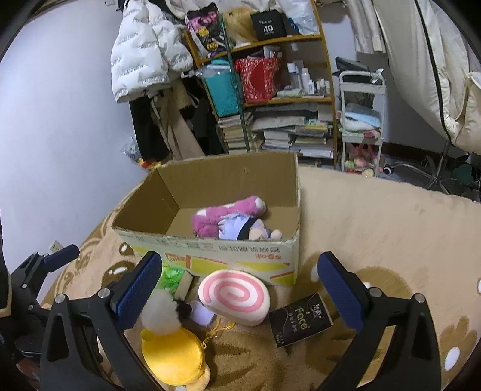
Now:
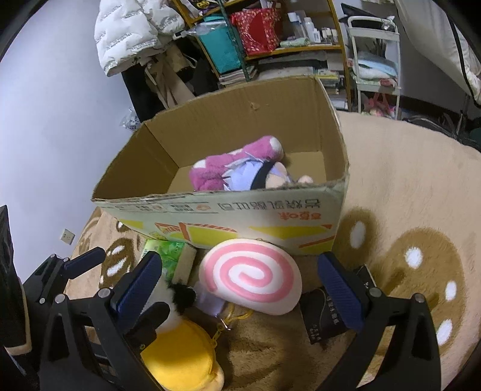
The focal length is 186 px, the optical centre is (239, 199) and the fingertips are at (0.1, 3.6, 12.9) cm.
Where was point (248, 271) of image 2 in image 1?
[234, 291]
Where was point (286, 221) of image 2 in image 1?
[259, 259]
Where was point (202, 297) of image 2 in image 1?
[196, 311]
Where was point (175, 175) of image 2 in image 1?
[176, 214]
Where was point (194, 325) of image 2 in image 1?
[189, 332]
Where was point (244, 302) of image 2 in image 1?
[229, 311]
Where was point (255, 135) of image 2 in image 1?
[245, 192]
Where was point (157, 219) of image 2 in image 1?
[168, 250]
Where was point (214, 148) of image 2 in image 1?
[211, 197]
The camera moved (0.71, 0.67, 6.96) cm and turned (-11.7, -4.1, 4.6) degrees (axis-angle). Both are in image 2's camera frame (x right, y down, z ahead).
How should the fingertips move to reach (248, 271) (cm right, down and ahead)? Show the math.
Match in image 1: (234, 291)
Lens distortion: too large to triangulate
Estimated depth ≈ 12.8 cm
Right of the camera ≈ 0.7 cm
Down from the camera ≈ 5.2 cm
Offset = (right, down, depth) − fingertips = (0.7, 5.2, 12.8) − (0.1, 3.6, 12.9) = (0.6, 1.6, -0.1) cm
Between the fingers? maybe
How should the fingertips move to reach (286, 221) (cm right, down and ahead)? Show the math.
Match in image 1: (259, 259)
Lens distortion: small
Without the rotation = (259, 259) rotated by (11.7, 4.1, -4.6) degrees = (275, 217)
Disparity in x = 275 − 286 = -11 px
Pixels from centre = 275 − 239 = 36 px
Depth = (focal length × move right − pixels from centre × move ahead) / disparity = (186 × 0.71 − 36 × 6.96) / (-11) = (132.06 − 250.56) / (-11) = -118.5 / (-11) = 10.8 cm
Right of the camera = (x − centre x) × depth / focal length = (286 − 239) × 10.8 / 186 = 2.7 cm
Down from the camera = (y − centre y) × depth / focal length = (221 − 199) × 10.8 / 186 = 1.3 cm
Offset = (right, down, depth) − fingertips = (2.7, 1.3, 10.8) − (0.1, 3.6, 12.9) = (2.6, -2.3, -2.1) cm
Between the fingers? no
